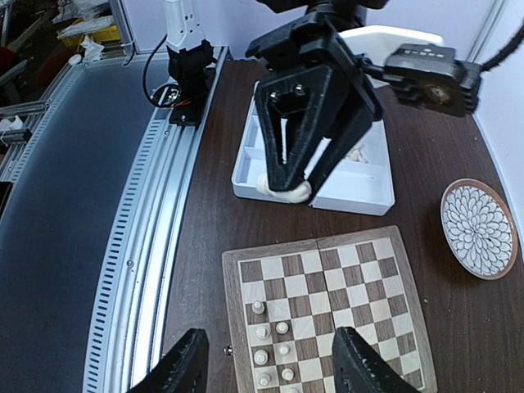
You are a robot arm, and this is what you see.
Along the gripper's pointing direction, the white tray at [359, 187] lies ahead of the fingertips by 386 millimeters.
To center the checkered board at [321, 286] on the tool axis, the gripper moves 76 millimeters right and 183 millimeters down.
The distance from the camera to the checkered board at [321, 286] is 377 millimeters.
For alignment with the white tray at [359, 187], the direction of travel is right.
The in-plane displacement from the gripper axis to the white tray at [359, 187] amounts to 164 millimeters right and 96 millimeters down.
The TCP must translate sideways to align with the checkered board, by 76 millimeters right.
